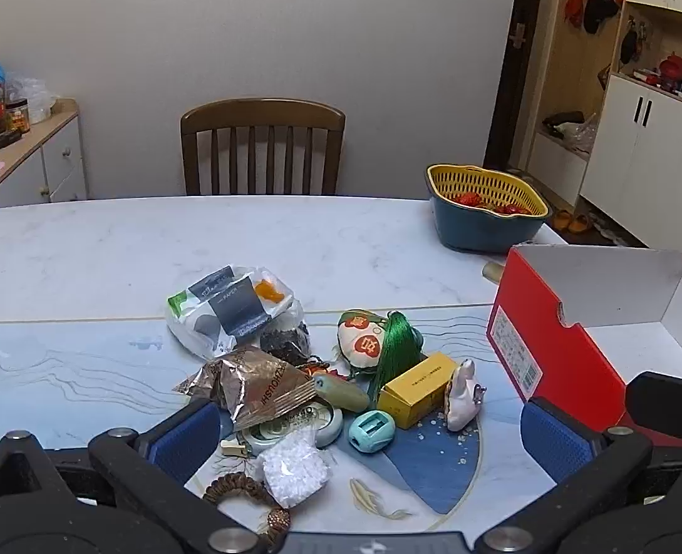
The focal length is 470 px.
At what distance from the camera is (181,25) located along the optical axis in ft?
3.65

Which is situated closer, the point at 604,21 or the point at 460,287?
the point at 460,287

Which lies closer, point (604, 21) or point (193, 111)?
point (193, 111)

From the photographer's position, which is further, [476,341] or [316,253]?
[316,253]

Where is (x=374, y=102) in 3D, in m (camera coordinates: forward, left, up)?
(1.360, -0.097, 0.532)

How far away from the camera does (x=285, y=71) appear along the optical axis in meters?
1.26

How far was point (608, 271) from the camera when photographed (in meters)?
0.47

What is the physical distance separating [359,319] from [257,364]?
0.12 meters

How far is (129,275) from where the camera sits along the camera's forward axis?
534 millimetres

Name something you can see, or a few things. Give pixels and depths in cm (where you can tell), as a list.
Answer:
- clear plastic bag [235, 311]
- white crumpled packet [293, 467]: 30.5 cm
- yellow-and-blue basket [486, 214]: 57.8 cm
- yellow box [416, 385]: 37.7 cm
- green tassel charm [394, 343]: 41.0 cm
- brown foil packet [257, 384]: 34.5 cm

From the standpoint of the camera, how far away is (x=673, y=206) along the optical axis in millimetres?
1901

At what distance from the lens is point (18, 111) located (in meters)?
0.93

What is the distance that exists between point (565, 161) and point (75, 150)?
2754 mm

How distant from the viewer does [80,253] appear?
0.56 metres

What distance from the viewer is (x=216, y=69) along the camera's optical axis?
120.9 centimetres

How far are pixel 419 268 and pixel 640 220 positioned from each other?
217.9 cm

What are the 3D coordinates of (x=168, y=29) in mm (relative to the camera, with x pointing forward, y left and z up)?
(1111, 486, 686)

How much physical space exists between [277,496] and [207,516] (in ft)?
0.81
